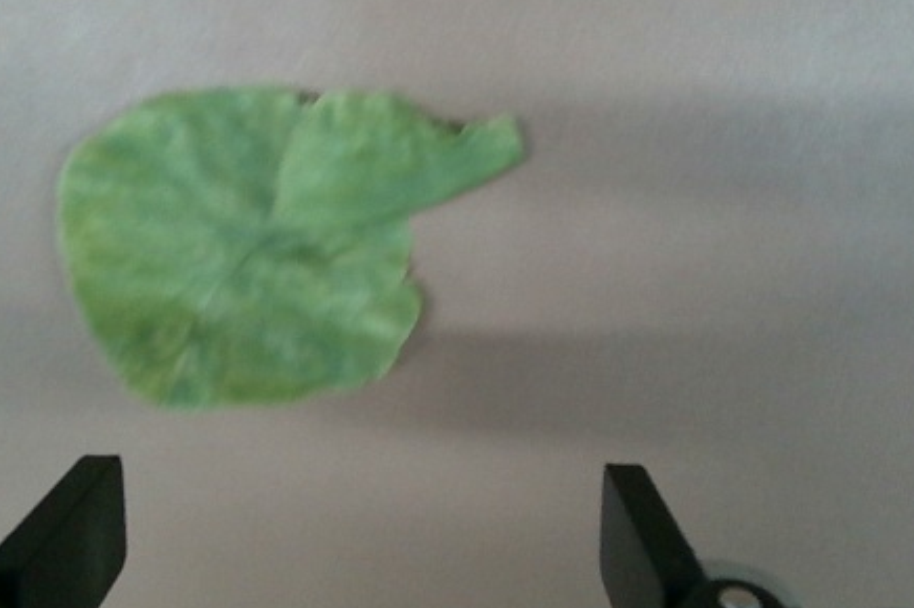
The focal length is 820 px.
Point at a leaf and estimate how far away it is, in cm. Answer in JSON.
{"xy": [233, 219], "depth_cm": 26.1}
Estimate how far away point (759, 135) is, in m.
0.262
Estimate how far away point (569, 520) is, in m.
0.278
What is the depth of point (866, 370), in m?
0.272
